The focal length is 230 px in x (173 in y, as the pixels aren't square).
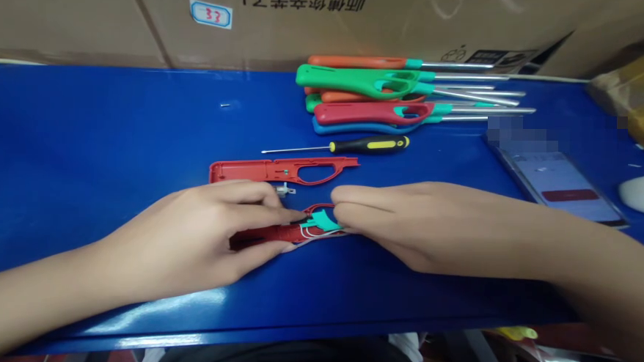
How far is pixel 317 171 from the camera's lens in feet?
0.820

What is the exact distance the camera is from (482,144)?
32.5 centimetres

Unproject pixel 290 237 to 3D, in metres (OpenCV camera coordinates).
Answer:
(-0.027, 0.065, 0.201)

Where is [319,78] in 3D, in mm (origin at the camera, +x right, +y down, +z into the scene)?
(-4, -143, 254)

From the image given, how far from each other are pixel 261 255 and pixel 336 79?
0.243 meters

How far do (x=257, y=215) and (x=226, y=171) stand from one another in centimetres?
10.4

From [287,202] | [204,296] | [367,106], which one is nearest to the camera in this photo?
[204,296]

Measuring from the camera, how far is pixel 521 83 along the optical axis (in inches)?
16.89

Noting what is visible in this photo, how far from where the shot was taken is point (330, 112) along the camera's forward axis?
0.842 ft

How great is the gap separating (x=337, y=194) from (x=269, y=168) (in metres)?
0.093

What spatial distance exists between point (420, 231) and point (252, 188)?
4.25 inches

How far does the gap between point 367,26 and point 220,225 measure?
0.338 metres

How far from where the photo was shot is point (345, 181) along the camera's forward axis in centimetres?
25.3

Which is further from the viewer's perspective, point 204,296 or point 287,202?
point 287,202

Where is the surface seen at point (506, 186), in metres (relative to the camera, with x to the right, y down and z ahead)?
(0.197, 0.008, 0.297)

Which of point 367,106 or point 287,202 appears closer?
point 287,202

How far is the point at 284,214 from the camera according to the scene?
0.559ft

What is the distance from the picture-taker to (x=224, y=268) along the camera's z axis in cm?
13.5

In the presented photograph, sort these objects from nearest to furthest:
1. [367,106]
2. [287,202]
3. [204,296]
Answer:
[204,296]
[287,202]
[367,106]

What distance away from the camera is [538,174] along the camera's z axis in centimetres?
29.9

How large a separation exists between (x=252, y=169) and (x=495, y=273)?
0.202 meters

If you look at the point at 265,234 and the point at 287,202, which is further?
the point at 287,202

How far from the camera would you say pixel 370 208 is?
0.511 ft
